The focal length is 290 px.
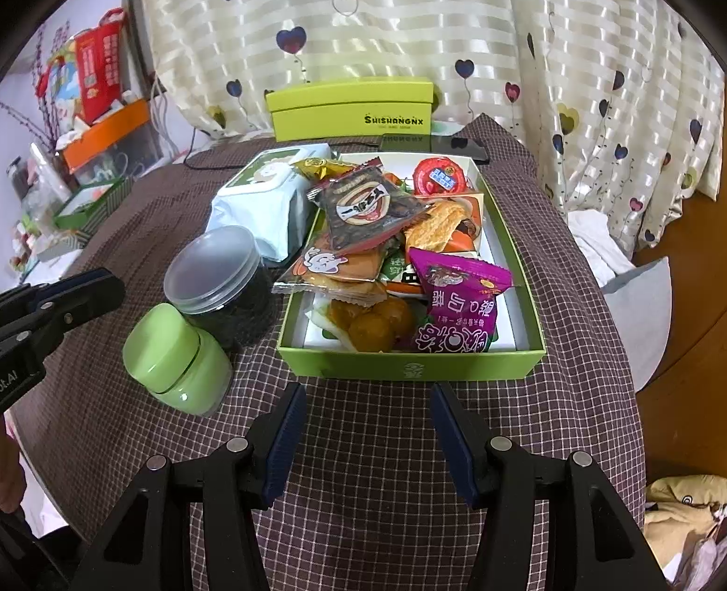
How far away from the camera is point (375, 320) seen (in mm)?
168

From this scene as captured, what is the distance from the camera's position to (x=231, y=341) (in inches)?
6.97

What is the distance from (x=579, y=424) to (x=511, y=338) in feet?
0.250

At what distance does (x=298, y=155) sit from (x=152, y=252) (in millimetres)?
211

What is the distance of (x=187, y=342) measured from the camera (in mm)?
130

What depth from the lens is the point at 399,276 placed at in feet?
0.569

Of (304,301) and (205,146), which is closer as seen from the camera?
(304,301)

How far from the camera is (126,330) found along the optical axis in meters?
0.208

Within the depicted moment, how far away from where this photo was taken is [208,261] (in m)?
0.162

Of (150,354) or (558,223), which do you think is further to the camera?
(558,223)

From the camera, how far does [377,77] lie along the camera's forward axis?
449 millimetres

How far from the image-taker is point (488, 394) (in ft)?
0.500

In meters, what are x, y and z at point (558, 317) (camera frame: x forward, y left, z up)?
(0.178, -0.145, -0.015)

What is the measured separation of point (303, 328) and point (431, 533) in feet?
0.474

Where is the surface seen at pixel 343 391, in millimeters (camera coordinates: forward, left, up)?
(162, 12, -56)

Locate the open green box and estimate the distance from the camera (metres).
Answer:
[409,367], 0.148 metres

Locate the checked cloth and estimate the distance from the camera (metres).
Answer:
(367,463), 0.134 metres

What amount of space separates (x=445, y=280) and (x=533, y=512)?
117 mm

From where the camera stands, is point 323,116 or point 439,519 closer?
point 439,519
